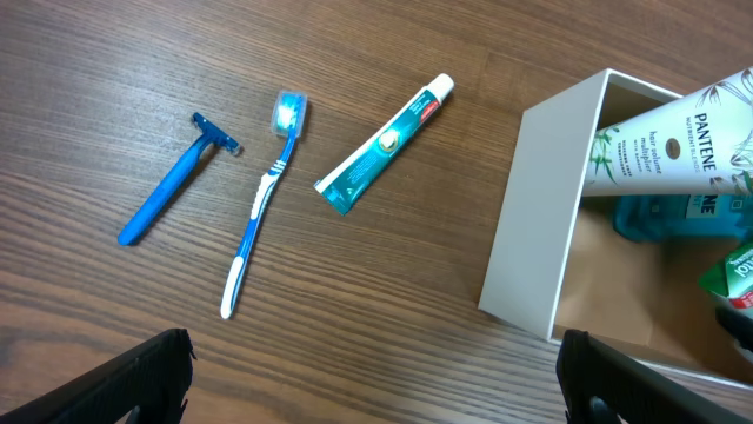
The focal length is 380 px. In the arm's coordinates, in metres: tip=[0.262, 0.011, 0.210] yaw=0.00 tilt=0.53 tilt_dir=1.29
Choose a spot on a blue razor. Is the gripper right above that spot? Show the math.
Blue razor: at (213, 136)
Spot straight below the gripper: (331, 268)
Gap right in the picture ≈ -0.092 m
Gap up in the picture ≈ 0.101 m
Picture right, in the arm's axes = (cos(yaw), sin(yaw)) = (cos(0.00), sin(0.00)) = (1.000, 0.000)
Picture up, in the arm's axes = (-sin(yaw), cos(yaw)) = (0.000, 1.000)
Move = gap right · picture right + gap up · picture up = -0.092 · (1.000, 0.000) + 0.101 · (0.000, 1.000) = (-0.092, 0.101) m
Goal = tip + move = (0.262, 0.011) + (-0.092, 0.101) = (0.170, 0.112) m
Distance to move = √((-0.092)² + 0.101²) = 0.137 m
Lined up (within 0.02 m)? 0.137 ≥ 0.02, so no
